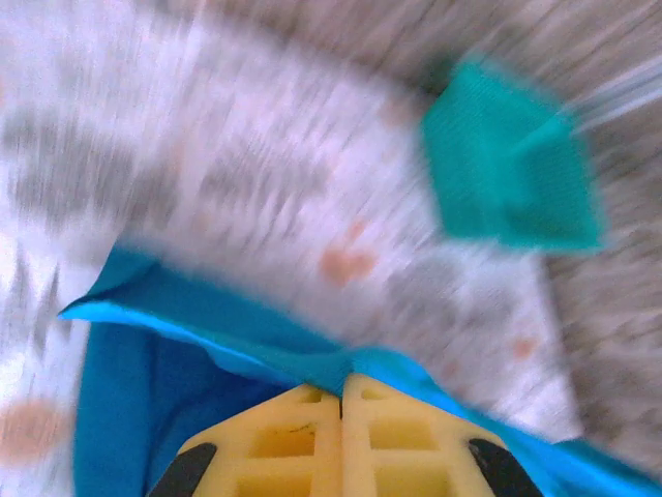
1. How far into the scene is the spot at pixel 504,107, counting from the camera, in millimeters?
It's 637 millimeters away.
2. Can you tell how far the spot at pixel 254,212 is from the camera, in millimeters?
It's roughly 403 millimeters from the lens.
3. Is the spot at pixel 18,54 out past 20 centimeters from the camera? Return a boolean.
true
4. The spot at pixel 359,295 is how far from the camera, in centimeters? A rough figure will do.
Roughly 46 centimeters from the viewpoint.
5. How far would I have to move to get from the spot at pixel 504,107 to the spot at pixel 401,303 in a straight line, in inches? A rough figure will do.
~15 inches
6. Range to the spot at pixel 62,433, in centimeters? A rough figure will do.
27 centimeters, roughly.
